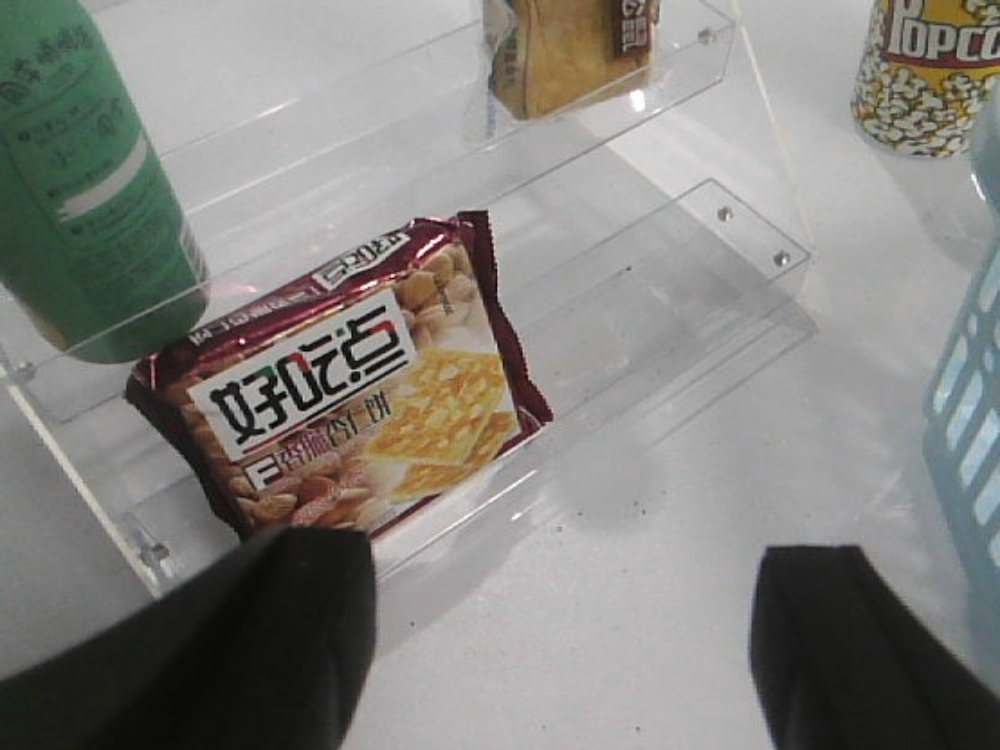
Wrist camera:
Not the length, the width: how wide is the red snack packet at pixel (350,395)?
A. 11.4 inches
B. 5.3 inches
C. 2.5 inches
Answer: B
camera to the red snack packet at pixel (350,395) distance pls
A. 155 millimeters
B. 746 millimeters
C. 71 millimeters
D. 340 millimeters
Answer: D
